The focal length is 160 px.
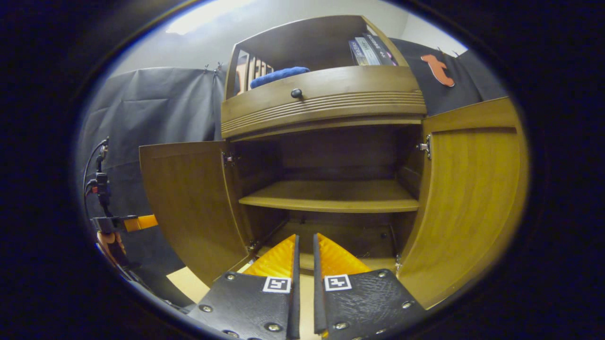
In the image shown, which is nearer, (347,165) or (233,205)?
(233,205)

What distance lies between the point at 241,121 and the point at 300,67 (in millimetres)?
231

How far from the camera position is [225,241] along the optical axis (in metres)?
0.394

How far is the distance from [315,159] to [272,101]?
0.377 m

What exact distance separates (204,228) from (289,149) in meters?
0.510

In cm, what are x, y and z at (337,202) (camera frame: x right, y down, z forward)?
(9.4, 8.7, 38.9)

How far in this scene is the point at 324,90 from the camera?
274 millimetres

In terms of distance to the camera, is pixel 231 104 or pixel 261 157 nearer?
pixel 231 104

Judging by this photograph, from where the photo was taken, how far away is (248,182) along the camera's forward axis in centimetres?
51.1

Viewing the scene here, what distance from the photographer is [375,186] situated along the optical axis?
0.478 metres

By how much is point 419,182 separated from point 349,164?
333mm

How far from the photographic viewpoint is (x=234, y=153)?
0.441 metres

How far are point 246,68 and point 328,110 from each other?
1.814 feet

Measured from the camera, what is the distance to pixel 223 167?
404 millimetres

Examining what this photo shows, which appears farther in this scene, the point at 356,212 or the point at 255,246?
the point at 255,246

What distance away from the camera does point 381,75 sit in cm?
22.3

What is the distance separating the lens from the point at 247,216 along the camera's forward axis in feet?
1.631

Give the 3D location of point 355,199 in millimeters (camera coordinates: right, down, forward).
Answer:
(145, 80, 390)

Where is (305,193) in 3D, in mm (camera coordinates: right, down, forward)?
(10, 73, 489)

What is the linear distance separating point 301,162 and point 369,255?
52.8 cm

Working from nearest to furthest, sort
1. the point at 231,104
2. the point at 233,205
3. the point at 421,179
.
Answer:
the point at 421,179 < the point at 231,104 < the point at 233,205

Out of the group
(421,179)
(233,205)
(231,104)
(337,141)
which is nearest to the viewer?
(421,179)

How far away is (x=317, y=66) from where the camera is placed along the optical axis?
0.590 meters
